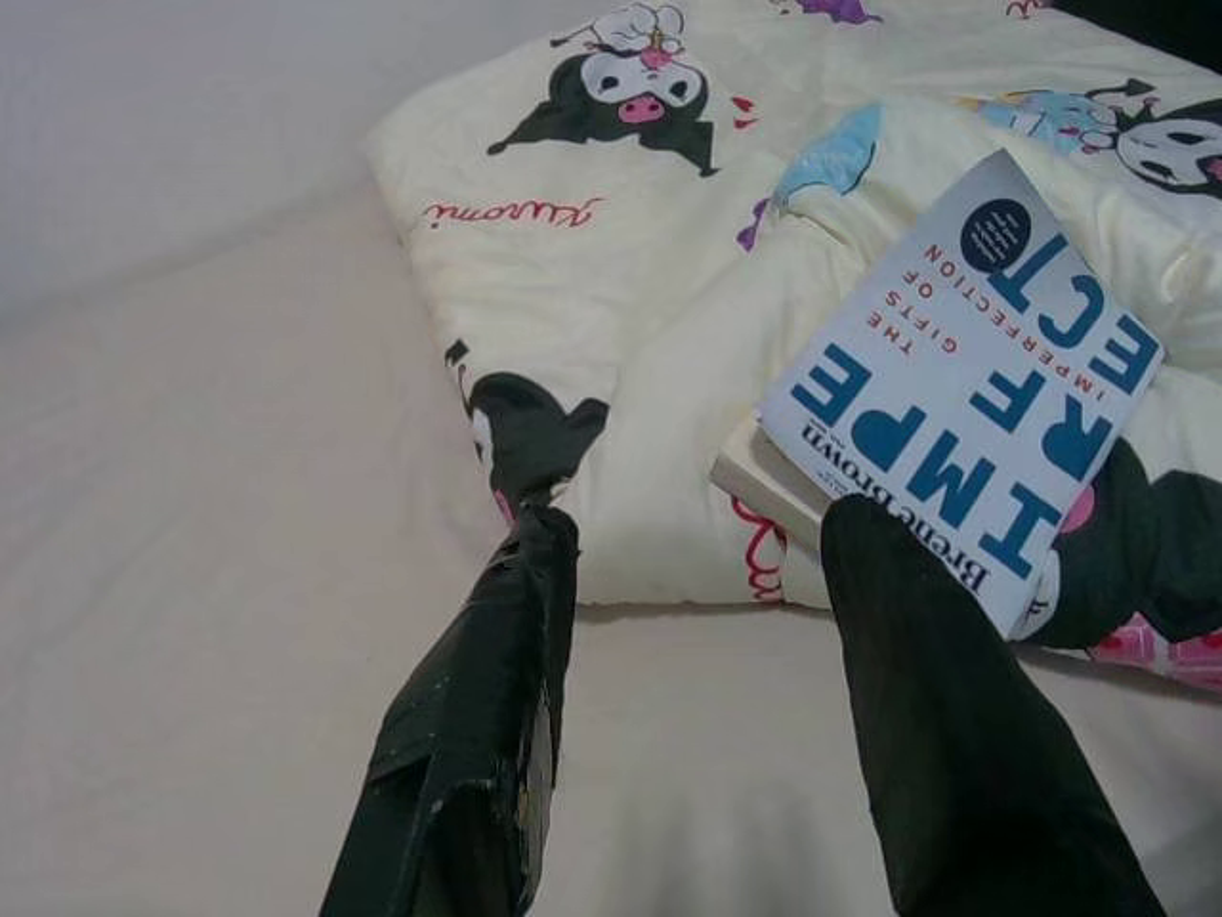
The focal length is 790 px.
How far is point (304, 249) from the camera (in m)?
0.797
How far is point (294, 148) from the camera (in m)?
0.816
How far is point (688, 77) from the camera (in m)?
0.726
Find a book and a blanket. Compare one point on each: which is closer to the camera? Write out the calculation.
Book: pixel (974, 381), depth: about 36.4 cm
Blanket: pixel (631, 228), depth: about 59.9 cm
Compare the depths: 36.4 < 59.9
Answer: book
